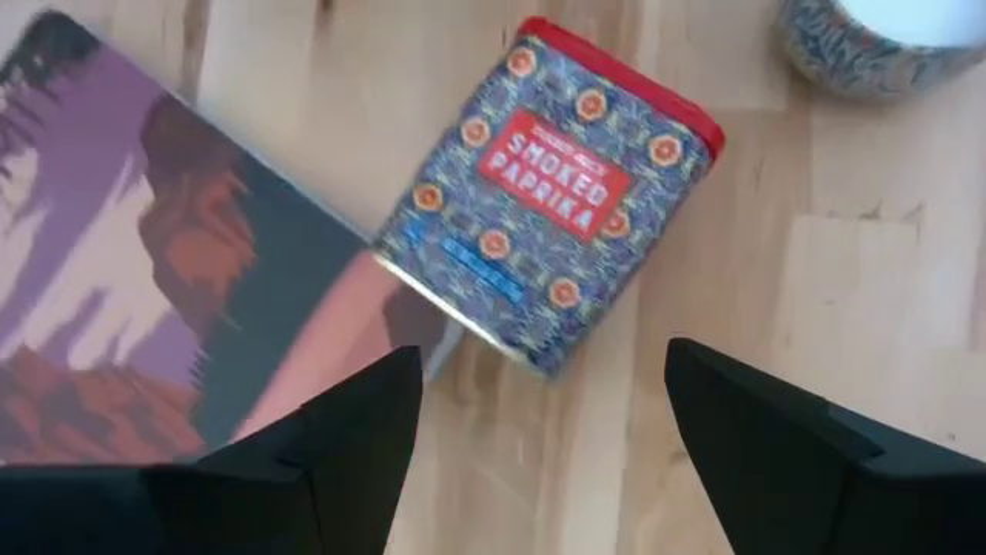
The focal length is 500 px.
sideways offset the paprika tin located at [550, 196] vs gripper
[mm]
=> 4 mm to the right.
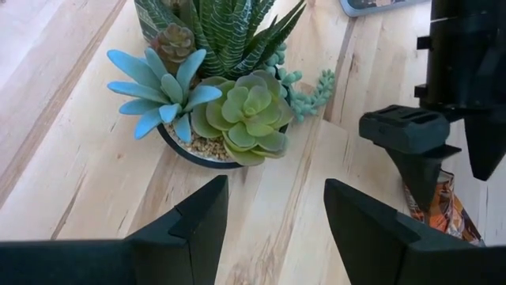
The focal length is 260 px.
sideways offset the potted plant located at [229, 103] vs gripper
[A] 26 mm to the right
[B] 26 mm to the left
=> [B] 26 mm to the left
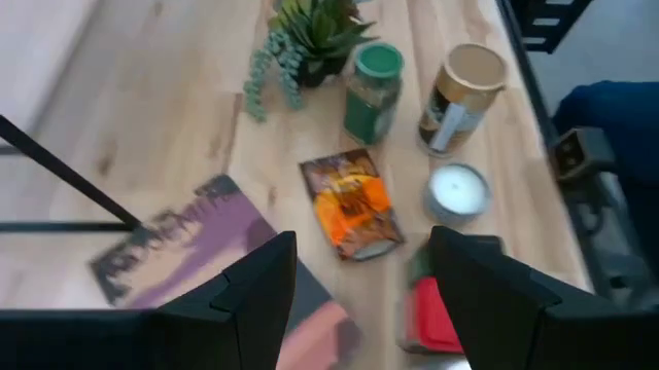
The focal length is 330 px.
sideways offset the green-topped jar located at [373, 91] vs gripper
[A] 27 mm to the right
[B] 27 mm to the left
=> [A] 27 mm to the right
